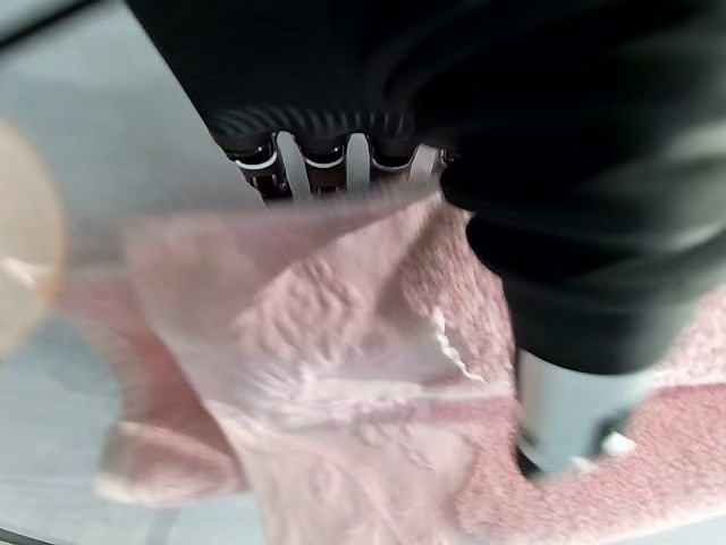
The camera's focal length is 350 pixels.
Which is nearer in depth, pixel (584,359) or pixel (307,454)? pixel (584,359)
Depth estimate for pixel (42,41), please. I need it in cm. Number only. 14.7
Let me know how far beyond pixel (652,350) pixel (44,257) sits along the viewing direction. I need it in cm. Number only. 15.0
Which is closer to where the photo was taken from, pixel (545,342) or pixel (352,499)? pixel (545,342)
